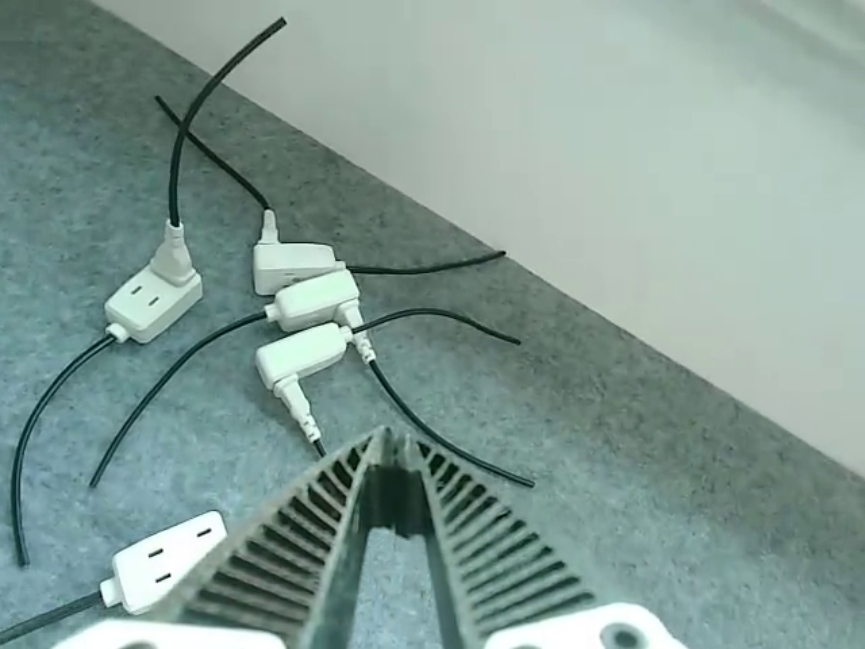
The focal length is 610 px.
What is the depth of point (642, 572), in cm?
37.1
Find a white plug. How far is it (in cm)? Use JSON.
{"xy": [149, 568], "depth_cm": 28.3}
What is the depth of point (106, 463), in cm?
31.4
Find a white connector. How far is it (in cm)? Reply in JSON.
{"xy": [164, 290], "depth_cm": 35.1}
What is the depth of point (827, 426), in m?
0.44
